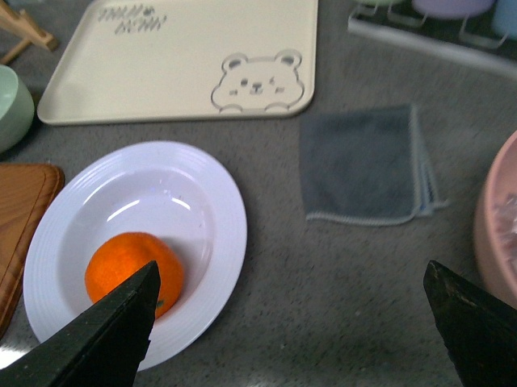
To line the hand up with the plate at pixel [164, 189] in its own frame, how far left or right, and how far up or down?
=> 110 millimeters left, 94 millimeters down
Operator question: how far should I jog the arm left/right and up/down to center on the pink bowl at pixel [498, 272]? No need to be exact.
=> 125 millimeters right, 56 millimeters down
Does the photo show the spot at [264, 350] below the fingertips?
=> Yes
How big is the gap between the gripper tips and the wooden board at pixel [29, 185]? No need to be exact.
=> 395 millimeters
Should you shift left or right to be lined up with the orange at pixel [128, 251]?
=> Left
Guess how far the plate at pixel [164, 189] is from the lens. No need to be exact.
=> 343 millimeters
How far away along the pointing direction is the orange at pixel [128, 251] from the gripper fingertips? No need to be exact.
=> 120 millimeters
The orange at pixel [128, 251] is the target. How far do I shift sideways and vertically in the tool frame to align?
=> 111 millimeters left, 93 millimeters down
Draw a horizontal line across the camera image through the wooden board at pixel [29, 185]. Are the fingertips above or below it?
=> Below
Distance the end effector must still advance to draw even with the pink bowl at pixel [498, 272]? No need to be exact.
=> 58 millimeters
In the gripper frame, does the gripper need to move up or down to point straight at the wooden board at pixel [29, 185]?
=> Down
